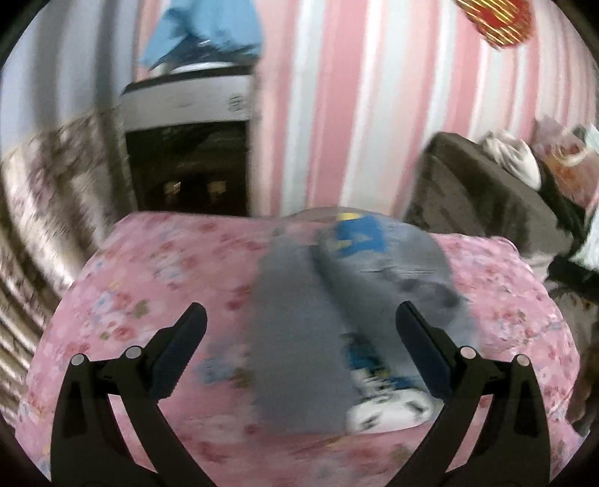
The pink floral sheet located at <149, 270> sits 31 cm from the camera.
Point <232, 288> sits 30 cm from the camera.
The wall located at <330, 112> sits 73 cm from the camera.
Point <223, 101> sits 42 cm from the camera.
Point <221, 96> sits 41 cm from the camera.
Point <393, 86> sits 66 cm from the camera.
